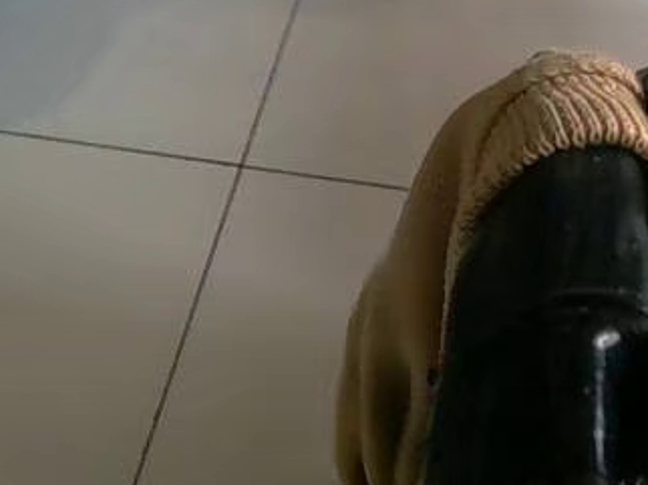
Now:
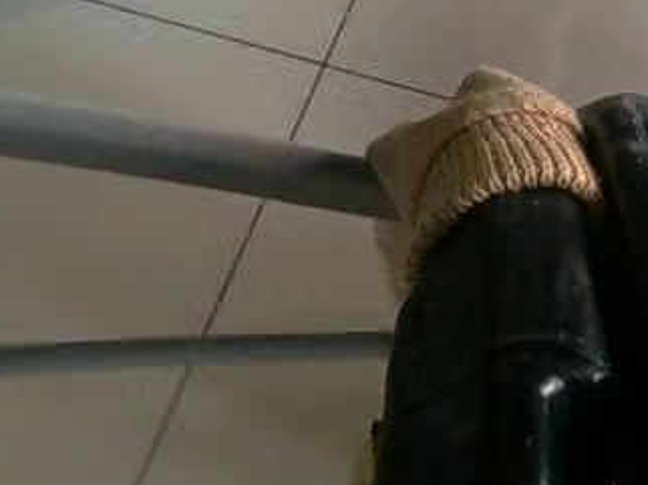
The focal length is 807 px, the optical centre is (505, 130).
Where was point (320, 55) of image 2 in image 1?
[236, 157]
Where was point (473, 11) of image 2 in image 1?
[386, 93]
